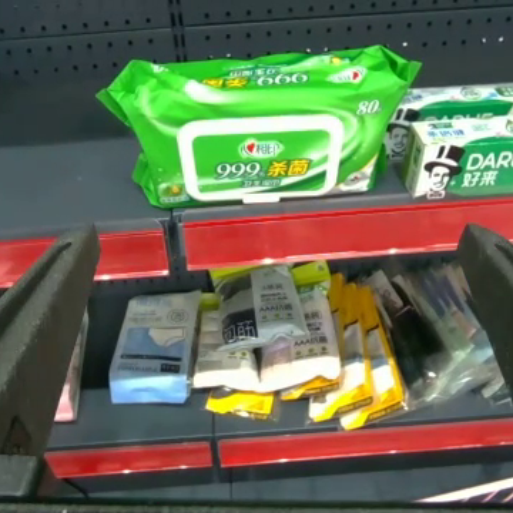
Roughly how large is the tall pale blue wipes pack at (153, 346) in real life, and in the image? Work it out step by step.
True span ≈ 17.4 cm
Opposite edges: (147, 402), (159, 295)
Span in pixels = sqrt((159 - 147)^2 + (402 - 295)^2) = 108 px
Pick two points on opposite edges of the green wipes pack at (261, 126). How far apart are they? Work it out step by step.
True span ≈ 10.5 cm
Opposite edges: (257, 59), (267, 201)
Span in pixels = sqrt((267 - 257)^2 + (201 - 59)^2) = 142 px
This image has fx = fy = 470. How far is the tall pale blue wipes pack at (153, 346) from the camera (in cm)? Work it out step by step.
Depth = focal length * true span / span in pixels = 470 * 17.4 / 108 = 75.7 cm
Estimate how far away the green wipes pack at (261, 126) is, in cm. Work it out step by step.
Depth = focal length * true span / span in pixels = 470 * 10.5 / 142 = 34.8 cm
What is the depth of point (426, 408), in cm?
65.4
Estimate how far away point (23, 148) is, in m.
0.486
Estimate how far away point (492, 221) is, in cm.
38.0
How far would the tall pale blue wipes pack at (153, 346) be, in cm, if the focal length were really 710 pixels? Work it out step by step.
Depth = focal length * true span / span in pixels = 710 * 17.4 / 108 = 114.4 cm
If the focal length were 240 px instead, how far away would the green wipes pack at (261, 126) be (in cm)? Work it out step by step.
Depth = focal length * true span / span in pixels = 240 * 10.5 / 142 = 17.7 cm
